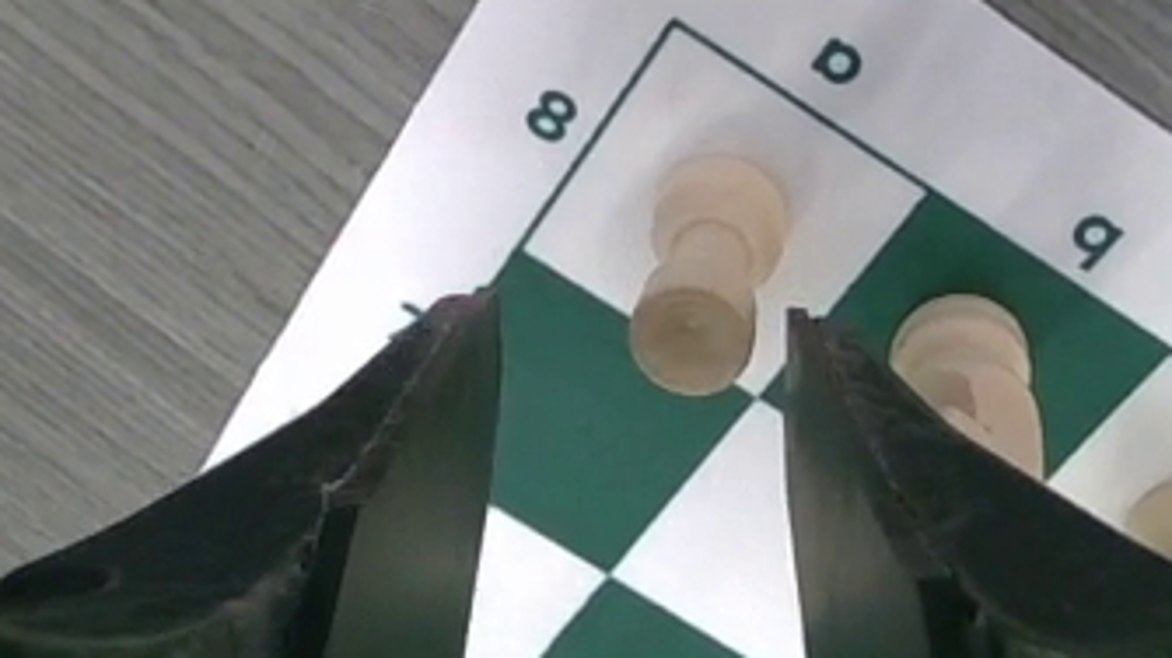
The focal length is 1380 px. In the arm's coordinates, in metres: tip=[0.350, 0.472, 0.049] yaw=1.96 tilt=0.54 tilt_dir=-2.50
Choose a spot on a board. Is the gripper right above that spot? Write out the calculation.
Board: pixel (690, 5)
Going straight down, the gripper lands at: (634, 335)
Error right in the image: about 0.002 m
Error up in the image: about 0.032 m
Image right, in the arm's axes = (cos(yaw), sin(yaw)) = (cos(1.96), sin(1.96)) = (-0.379, 0.925)
Image up, in the arm's axes = (-sin(yaw), cos(yaw)) = (-0.925, -0.379)
Move = error right * image right + error up * image up = 0.002 * (-0.379, 0.925) + 0.032 * (-0.925, -0.379) = (-0.030, -0.010) m
New position = tip + move = (0.350, 0.472) + (-0.030, -0.010) = (0.320, 0.462) m
Length of the move = sqrt((-0.030)^2 + (-0.010)^2) = 0.032 m
Lined up (within 0.02 m)? 0.032 >= 0.02, so no
